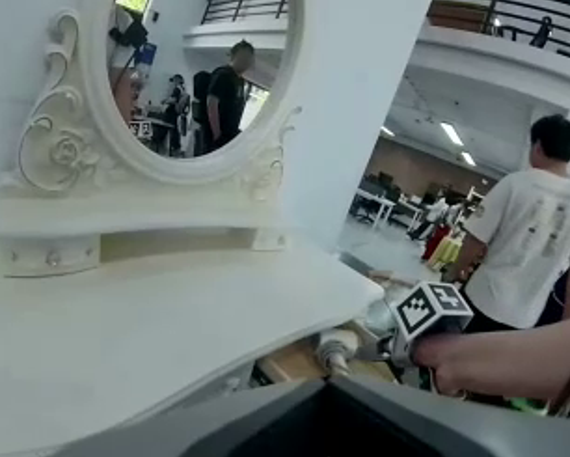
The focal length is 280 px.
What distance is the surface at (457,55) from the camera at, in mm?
That's 2768 mm.
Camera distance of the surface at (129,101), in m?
Roughly 0.525 m from the viewpoint.
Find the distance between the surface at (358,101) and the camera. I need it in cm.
104.9 cm, roughly.
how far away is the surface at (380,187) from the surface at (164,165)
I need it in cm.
Roughly 541.6 cm.
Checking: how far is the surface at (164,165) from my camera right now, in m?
It's about 0.621 m away.
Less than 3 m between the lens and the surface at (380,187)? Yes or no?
No.
